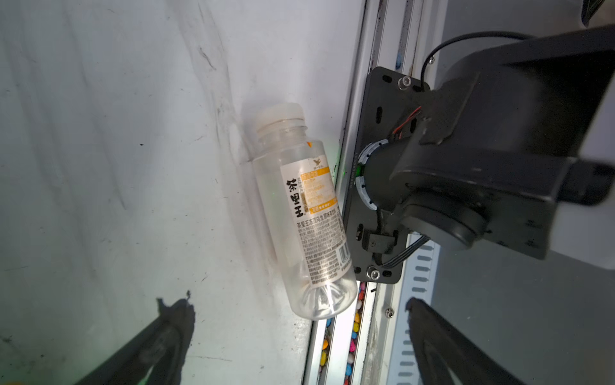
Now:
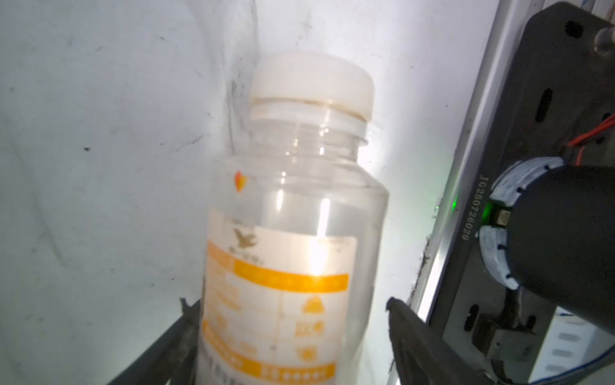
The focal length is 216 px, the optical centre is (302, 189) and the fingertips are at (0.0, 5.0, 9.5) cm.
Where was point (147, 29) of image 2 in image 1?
[174, 85]
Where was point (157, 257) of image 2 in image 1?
[179, 203]
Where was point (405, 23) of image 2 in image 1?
[304, 78]
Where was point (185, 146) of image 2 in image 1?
[194, 142]
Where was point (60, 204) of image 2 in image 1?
[125, 174]
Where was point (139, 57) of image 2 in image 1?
[171, 98]
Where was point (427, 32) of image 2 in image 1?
[316, 81]
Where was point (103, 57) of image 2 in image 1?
[152, 99]
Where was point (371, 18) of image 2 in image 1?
[286, 76]
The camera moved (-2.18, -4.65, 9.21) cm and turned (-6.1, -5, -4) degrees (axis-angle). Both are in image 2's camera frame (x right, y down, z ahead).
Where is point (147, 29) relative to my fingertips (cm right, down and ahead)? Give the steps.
In image 1: (174, 85)
Lens distortion: small
With the camera's turn undone = (174, 85) rotated by (6.1, 5, 4) degrees = (200, 52)
Shift in x = 200 − 147 = 53 px
Pixels from centre = 200 − 302 = -102 px
Depth = (focal length × move right − pixels from centre × move ahead) / shift = (216 × (-2.18) − (-102) × 9.21) / 53 = (-470.88 − (-939.42)) / 53 = 468.54 / 53 = 8.8 cm
Right of the camera ≈ -6.4 cm
Down from the camera ≈ -6.1 cm
Offset = (right, down, depth) − fingertips = (-6.4, -6.1, 8.8) − (0.0, 5.0, 9.5) = (-6.4, -11.1, -0.7) cm
Is that point where the fingertips would close? no
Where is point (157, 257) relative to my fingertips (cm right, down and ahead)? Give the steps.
In image 1: (179, 203)
Lens distortion: small
With the camera's turn undone = (179, 203) rotated by (6.1, 5, 4) degrees = (203, 172)
Shift in y = 172 − 257 = -85 px
Pixels from centre = 172 − 189 = -17 px
Depth = (focal length × move down − pixels from centre × move ahead) / shift = (216 × (-4.65) − (-17) × 9.21) / (-85) = (-1004.4 − (-156.57)) / (-85) = -847.83 / (-85) = 10.0 cm
Right of the camera ≈ -6.8 cm
Down from the camera ≈ 2.9 cm
Offset = (right, down, depth) − fingertips = (-6.8, 2.9, 10.0) − (0.0, 5.0, 9.5) = (-6.8, -2.1, 0.5) cm
Is that point where the fingertips would close? no
